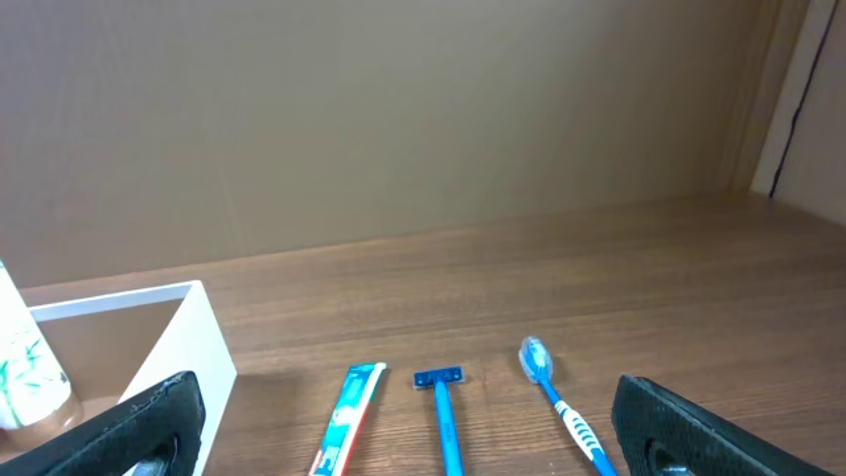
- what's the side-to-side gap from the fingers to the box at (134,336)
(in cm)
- Estimate: 24.3 cm left.
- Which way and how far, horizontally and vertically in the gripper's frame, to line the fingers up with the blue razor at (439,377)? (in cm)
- In the gripper frame, pointing the fingers straight at the blue razor at (439,377) calls for a shift of 1.5 cm right and 17.9 cm down.
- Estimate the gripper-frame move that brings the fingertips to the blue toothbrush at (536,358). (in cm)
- Go 9.2 cm right, 16.0 cm down and 20.0 cm forward.
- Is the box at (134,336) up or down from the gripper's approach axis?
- In the tool frame, the vertical direction toward the box at (134,336) is down.
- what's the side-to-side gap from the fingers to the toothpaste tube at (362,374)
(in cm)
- Estimate: 4.8 cm left.
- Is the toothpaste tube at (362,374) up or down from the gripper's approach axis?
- In gripper coordinates, pointing straight at the toothpaste tube at (362,374) requires the gripper to move down.
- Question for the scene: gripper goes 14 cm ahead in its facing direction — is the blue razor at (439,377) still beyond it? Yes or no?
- Yes
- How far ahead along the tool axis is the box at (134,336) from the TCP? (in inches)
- Close to 8.6 in.
